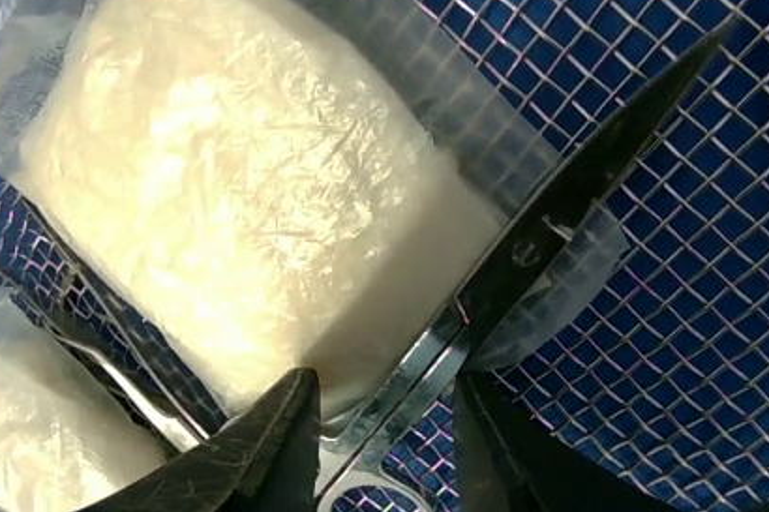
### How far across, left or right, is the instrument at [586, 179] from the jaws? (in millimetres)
Right: 35 millimetres.

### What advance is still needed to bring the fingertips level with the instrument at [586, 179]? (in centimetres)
0.8 centimetres.

